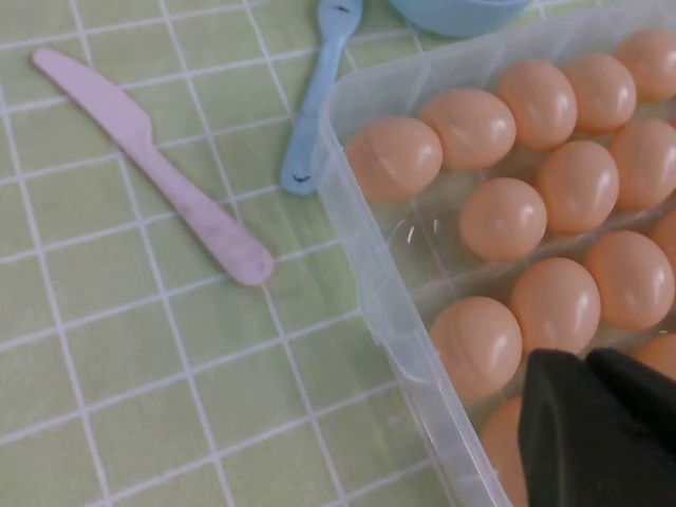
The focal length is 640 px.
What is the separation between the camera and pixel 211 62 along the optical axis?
14.59 inches

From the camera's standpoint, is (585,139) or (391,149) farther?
(585,139)

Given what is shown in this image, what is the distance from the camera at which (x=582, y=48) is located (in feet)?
1.238

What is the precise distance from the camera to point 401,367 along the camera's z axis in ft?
1.009

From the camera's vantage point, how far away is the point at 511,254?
1.045ft

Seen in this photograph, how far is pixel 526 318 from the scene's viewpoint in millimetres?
311

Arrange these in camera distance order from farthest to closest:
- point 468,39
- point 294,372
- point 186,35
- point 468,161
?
point 468,39 > point 186,35 > point 468,161 > point 294,372

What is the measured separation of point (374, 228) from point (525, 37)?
0.149m

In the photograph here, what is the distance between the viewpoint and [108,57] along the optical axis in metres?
0.360

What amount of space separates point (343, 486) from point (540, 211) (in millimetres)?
164

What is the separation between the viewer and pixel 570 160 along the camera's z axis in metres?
0.341

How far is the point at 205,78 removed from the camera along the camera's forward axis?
36.6 cm

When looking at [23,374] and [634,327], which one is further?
[634,327]

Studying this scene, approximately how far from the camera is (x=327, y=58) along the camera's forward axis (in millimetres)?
380

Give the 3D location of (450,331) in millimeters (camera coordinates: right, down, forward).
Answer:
(51, 33, 299)

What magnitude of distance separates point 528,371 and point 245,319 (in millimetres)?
220

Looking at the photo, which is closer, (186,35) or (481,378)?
(481,378)

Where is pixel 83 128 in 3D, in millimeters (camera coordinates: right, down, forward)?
(-135, -69, 341)

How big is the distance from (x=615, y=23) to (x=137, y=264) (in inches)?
11.68

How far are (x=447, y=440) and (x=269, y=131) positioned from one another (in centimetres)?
19.1

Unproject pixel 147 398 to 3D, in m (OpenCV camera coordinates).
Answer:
(-0.089, 0.064, 0.298)

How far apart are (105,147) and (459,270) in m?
0.199

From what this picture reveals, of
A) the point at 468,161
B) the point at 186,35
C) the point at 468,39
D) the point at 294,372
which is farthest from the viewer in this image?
the point at 468,39
